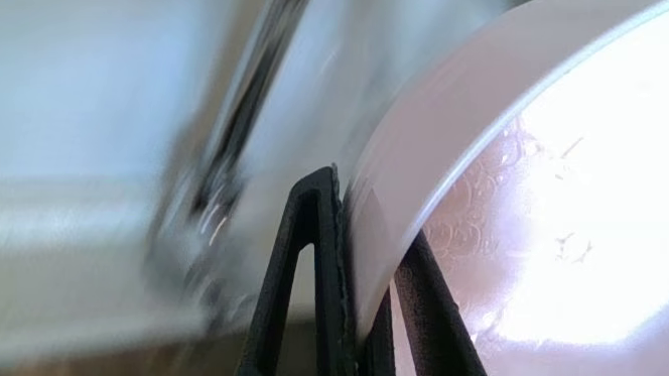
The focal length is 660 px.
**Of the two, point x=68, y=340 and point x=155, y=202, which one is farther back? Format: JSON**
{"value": "point x=155, y=202"}

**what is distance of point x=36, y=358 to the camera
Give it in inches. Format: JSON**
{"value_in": 17.0}

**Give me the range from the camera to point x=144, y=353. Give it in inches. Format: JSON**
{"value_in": 19.0}

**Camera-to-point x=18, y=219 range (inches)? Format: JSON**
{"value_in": 18.3}

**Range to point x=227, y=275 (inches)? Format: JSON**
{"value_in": 18.4}

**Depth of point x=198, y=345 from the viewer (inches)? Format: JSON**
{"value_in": 20.2}

